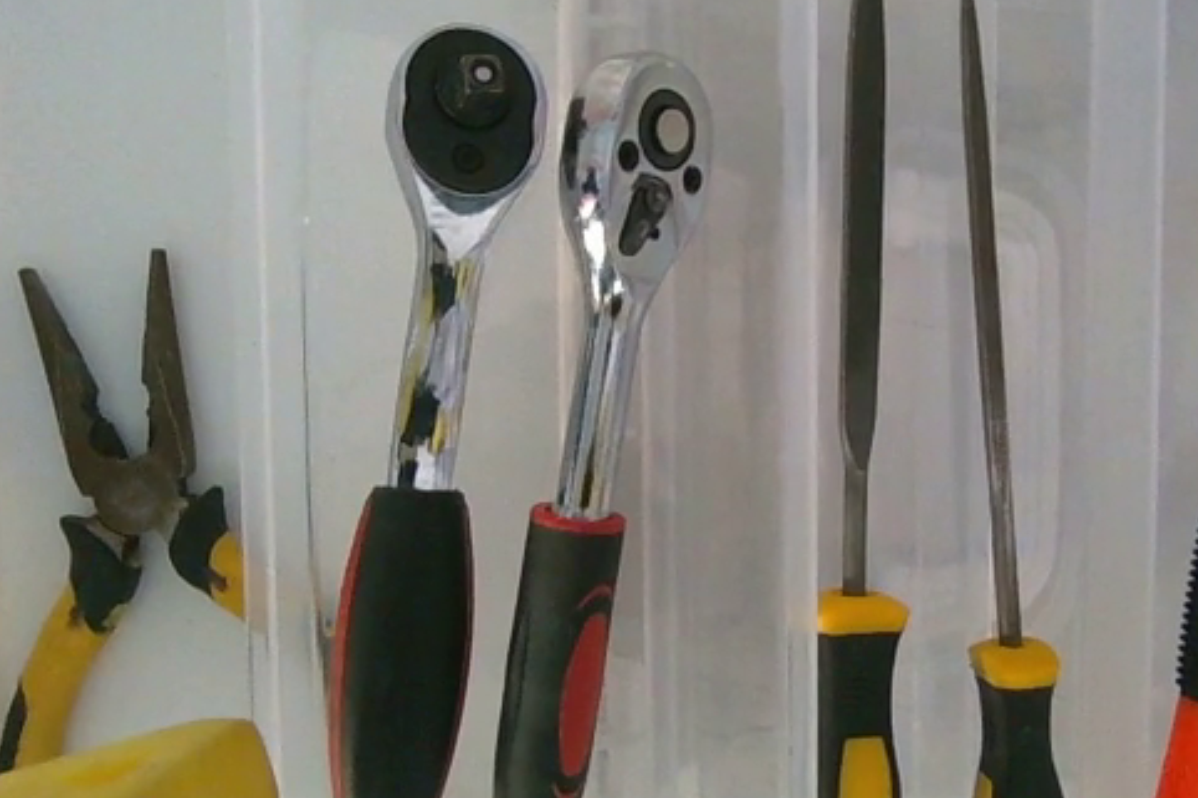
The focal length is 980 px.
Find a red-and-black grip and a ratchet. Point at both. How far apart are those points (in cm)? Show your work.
Red-and-black grip: at (572, 553), depth: about 17.7 cm
Ratchet: at (635, 150), depth: about 17.1 cm
Difference in the image plane: about 7.2 cm
Depth difference = 17.7 - 17.1 = 0.6 cm
Total distance = sqrt(difference in the image plane^2 + depth difference^2) = sqrt(7.2^2 + 0.6^2) = 7.2 cm
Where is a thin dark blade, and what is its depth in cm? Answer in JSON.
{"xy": [978, 123], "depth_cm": 16.5}
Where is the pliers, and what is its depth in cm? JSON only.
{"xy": [137, 495], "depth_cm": 23.5}
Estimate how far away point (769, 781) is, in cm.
28.3
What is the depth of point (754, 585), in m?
0.278
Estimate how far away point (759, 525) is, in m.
0.277
